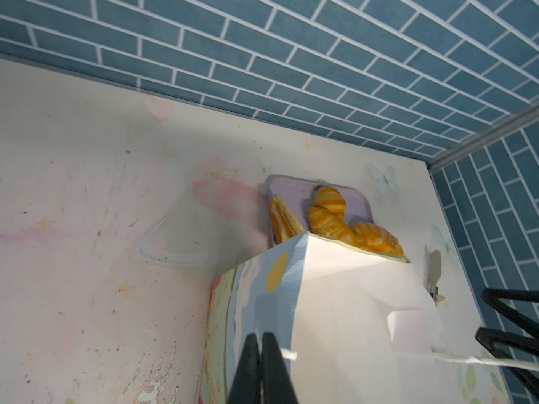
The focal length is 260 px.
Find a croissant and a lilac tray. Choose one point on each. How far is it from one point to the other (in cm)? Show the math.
Croissant: at (326, 223), depth ≈ 47.1 cm
Lilac tray: at (297, 190), depth ≈ 55.9 cm
Gap in the image plane ≈ 7.0 cm
Depth gap = 55.9 − 47.1 = 8.8 cm
Total distance = √(gap in the image plane² + depth gap²) = √(7.0² + 8.8²) = 11.2 cm
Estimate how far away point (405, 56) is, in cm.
49.7
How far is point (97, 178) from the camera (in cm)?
39.5
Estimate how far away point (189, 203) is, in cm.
44.2
